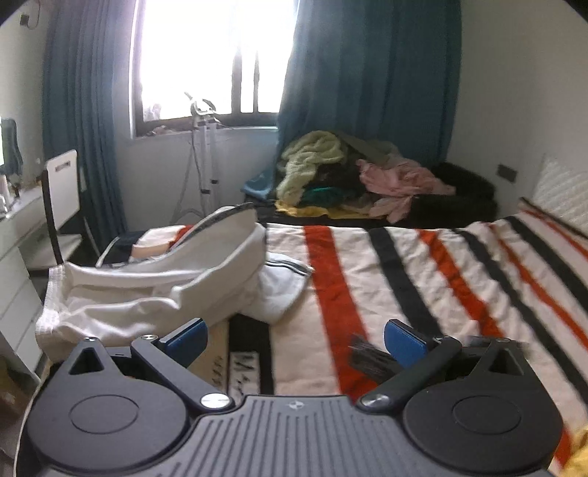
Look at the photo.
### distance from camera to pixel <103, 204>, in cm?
Approx. 169.9 cm

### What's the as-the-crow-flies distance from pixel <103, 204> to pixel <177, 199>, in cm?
Approx. 62.0 cm

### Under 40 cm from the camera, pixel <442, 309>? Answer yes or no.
No

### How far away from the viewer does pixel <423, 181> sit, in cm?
Approx. 154.2 cm

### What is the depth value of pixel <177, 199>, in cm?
Approx. 188.2 cm

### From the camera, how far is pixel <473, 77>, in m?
Approx. 1.467 m

